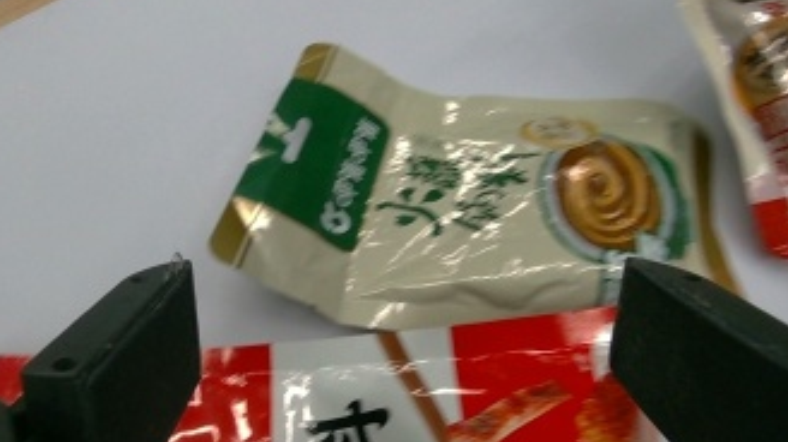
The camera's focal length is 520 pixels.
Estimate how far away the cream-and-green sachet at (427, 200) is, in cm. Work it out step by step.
True span: about 17.0 cm
Endpoints: (246, 168), (719, 252)
Apparent span = sqrt((719 - 246)^2 + (252 - 168)^2) = 480 px
Depth = focal length * true span / apparent span = 520 * 17.0 / 480 = 18.4 cm
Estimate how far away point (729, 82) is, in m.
0.185
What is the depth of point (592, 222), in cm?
17.6
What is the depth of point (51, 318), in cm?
20.1
